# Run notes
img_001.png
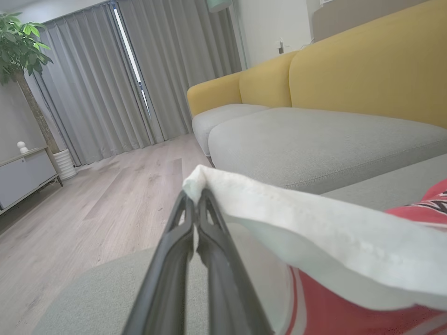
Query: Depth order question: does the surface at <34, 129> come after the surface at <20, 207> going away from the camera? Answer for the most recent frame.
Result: Yes
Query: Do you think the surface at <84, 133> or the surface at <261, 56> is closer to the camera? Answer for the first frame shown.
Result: surface at <261, 56>
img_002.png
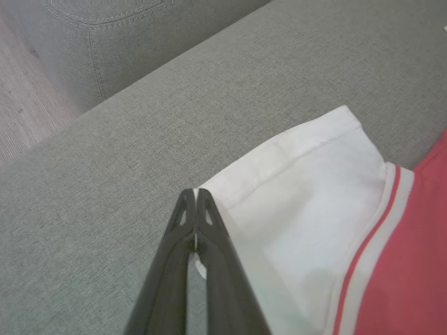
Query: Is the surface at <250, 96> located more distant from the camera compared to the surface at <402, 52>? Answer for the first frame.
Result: Yes
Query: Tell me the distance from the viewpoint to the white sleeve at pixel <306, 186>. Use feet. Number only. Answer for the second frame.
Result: 0.5
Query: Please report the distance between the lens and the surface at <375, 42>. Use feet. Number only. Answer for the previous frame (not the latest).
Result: 2.9
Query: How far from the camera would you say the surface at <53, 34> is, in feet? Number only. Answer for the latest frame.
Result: 0.8
